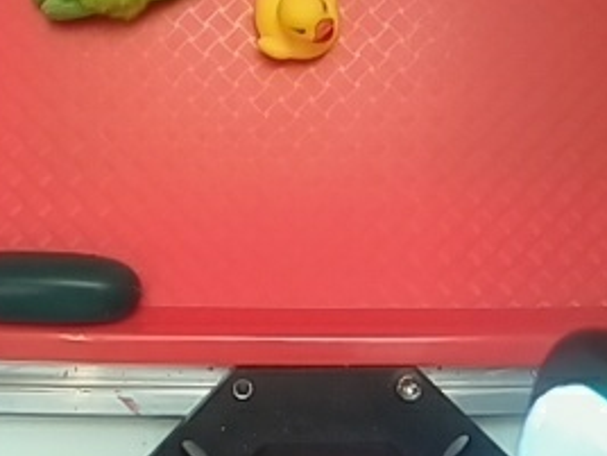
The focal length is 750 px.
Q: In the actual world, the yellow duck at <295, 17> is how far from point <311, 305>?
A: approximately 10.9 cm
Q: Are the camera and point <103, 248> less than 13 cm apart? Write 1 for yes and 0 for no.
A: 0
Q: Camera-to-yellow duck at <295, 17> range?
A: approximately 26.4 cm
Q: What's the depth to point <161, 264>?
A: approximately 28.9 cm
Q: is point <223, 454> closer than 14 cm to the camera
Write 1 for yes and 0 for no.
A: 0
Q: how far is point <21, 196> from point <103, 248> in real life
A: approximately 3.8 cm
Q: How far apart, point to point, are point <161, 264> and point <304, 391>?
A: approximately 7.1 cm
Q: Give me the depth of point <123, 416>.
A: approximately 29.1 cm
